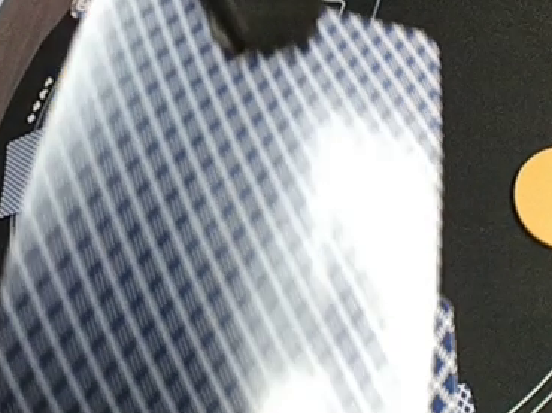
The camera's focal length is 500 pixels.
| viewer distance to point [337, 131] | 7 centimetres |
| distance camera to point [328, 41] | 8 centimetres |
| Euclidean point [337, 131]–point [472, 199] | 17 centimetres |
